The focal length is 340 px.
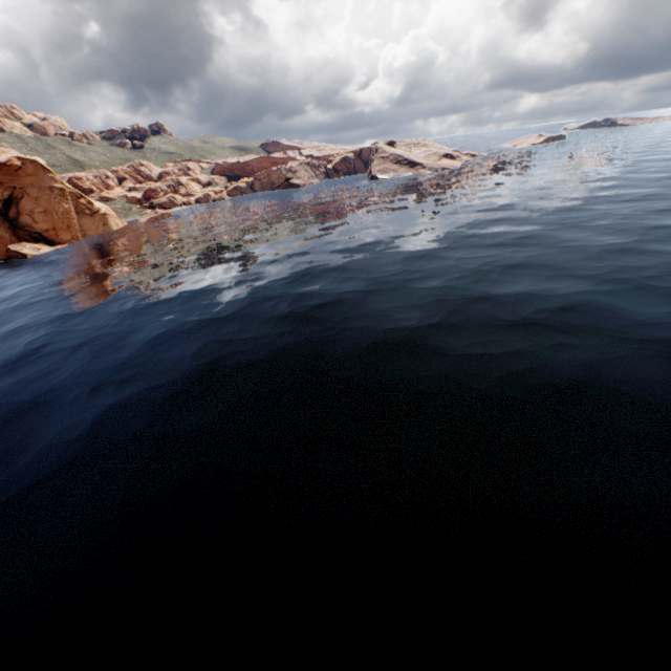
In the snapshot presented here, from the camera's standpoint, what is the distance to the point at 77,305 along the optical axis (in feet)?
136

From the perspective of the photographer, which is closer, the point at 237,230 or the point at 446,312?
the point at 446,312

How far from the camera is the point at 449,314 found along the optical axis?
27.7m

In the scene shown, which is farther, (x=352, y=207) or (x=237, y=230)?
(x=352, y=207)

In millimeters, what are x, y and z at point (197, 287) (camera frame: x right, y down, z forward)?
(-17015, -5887, 41406)

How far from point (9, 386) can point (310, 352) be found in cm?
2411

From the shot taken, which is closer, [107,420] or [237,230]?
[107,420]

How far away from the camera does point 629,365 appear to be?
774 inches

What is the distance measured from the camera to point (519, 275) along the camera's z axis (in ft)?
107

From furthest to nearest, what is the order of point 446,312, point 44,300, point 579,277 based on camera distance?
1. point 44,300
2. point 579,277
3. point 446,312

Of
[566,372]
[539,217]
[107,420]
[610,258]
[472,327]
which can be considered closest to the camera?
[566,372]

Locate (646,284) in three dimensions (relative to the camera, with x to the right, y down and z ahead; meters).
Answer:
(25.74, -4.21, 27.78)

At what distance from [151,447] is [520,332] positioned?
25.0 m

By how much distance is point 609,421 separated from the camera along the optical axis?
16391mm

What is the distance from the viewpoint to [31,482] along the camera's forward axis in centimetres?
1766

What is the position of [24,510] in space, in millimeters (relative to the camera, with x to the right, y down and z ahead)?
(-15057, 8455, 16250)

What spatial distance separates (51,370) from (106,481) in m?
16.8

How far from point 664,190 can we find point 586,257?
1444 inches

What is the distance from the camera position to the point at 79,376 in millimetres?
26500

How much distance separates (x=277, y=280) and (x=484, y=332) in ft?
80.1

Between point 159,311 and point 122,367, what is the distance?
1074 centimetres

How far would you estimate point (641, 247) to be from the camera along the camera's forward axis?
34.5 m

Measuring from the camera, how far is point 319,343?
86.3 feet
